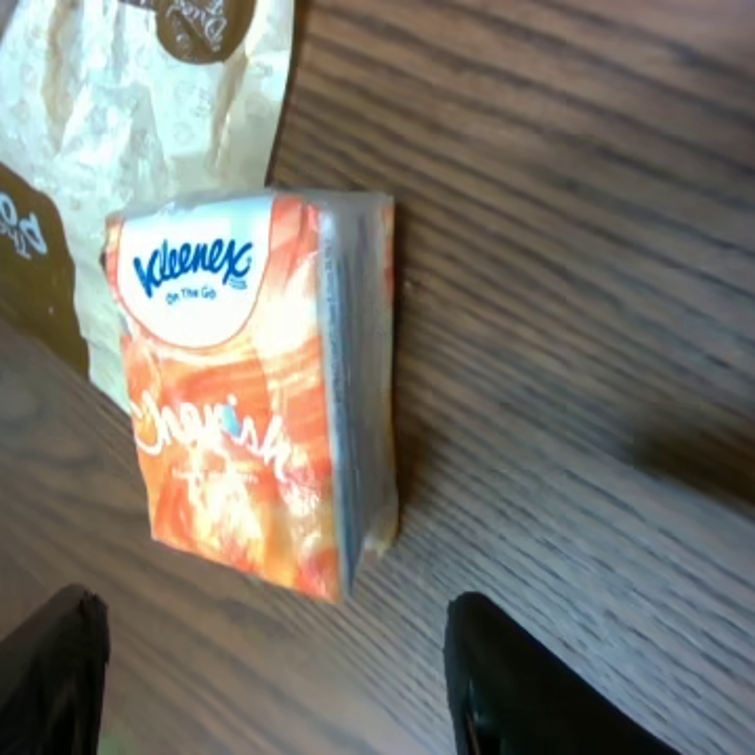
Imagine arms parked at each side of the frame. Which arm, right or left, would need to stretch less to reach the white label near (193, 259)? -> Left
Sorting the image centre and the packet near (248, 273) by x descending, which comes first, the object or the centre? -> The centre
